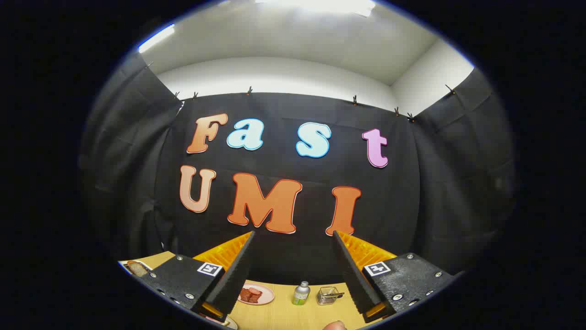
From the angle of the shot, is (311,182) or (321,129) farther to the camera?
(321,129)

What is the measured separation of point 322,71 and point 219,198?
249.7 cm

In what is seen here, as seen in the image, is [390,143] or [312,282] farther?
[390,143]

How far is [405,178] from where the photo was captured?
784 millimetres

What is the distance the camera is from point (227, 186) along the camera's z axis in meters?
0.762

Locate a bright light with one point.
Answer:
(316, 5)

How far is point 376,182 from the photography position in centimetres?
78.6

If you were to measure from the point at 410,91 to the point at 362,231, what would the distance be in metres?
2.606

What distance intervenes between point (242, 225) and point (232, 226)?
6.6 cm

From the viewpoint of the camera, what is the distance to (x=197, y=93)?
1048 mm

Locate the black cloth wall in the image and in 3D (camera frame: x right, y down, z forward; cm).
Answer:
[293,206], at (-2.1, 20.3, 72.8)

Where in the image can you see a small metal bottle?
(301, 293)

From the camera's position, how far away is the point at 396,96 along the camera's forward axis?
199.7 cm

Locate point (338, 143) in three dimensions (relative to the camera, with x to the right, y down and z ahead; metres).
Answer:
(0.239, -0.184, 0.851)

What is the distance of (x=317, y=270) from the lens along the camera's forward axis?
0.630 m

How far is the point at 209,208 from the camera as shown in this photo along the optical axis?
731 mm

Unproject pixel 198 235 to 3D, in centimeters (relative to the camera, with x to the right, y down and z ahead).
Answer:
(-61.2, 46.0, 69.6)

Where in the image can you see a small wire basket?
[328,295]

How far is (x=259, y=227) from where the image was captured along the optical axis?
695 millimetres

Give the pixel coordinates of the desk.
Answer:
[284,316]

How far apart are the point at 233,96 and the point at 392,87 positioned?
2874mm

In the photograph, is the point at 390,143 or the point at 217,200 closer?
the point at 217,200

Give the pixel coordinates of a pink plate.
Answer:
[267,295]
